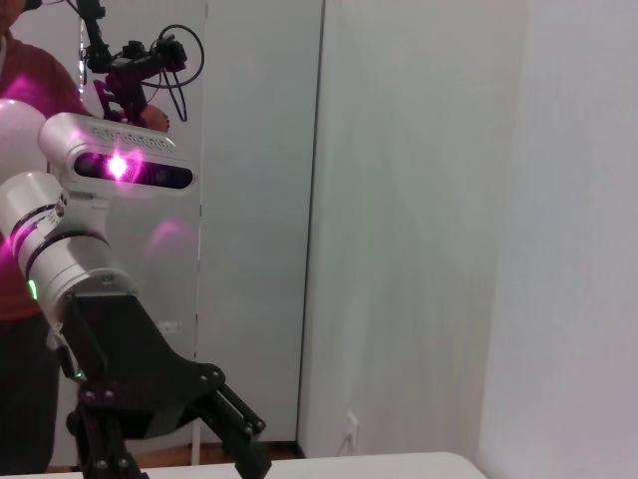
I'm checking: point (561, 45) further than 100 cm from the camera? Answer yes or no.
no
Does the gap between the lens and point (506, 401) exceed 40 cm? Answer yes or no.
yes
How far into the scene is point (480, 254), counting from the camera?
115 cm
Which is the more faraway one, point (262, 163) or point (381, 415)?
point (262, 163)
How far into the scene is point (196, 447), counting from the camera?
221 cm
